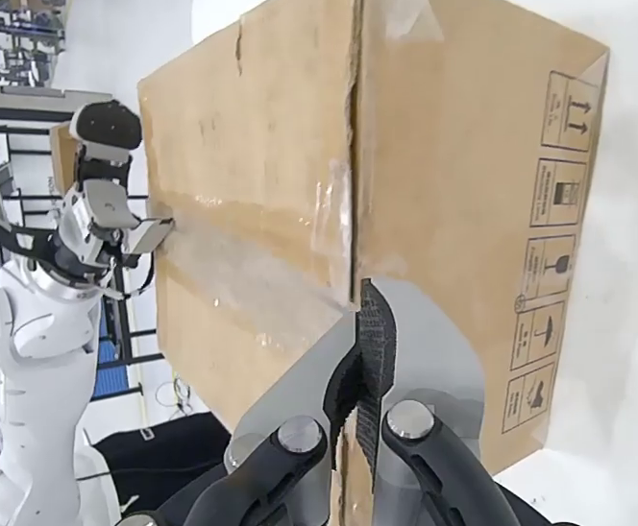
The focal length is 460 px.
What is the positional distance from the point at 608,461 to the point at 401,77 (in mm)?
242

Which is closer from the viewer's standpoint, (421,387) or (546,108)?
(421,387)

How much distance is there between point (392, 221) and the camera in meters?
0.172

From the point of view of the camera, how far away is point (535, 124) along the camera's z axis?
0.205 m

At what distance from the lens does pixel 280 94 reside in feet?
0.670

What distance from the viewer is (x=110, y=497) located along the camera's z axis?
80.5 cm

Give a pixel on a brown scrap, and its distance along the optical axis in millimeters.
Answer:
(346, 482), 183 millimeters

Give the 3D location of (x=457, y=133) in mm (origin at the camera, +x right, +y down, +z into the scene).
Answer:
(54, -52, 182)

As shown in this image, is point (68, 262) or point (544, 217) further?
point (68, 262)

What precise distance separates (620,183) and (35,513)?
0.721 meters

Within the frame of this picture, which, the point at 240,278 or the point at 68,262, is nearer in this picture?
the point at 240,278

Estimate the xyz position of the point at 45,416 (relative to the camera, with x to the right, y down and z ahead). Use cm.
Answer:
(-32.2, 17.9, 56.0)

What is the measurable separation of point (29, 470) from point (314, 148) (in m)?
0.597

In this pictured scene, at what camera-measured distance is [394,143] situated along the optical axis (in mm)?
167

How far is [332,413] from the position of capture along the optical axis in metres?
0.097

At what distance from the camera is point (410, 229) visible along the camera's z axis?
6.98 inches

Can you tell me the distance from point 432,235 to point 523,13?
4.04 inches

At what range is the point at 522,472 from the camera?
0.965 ft
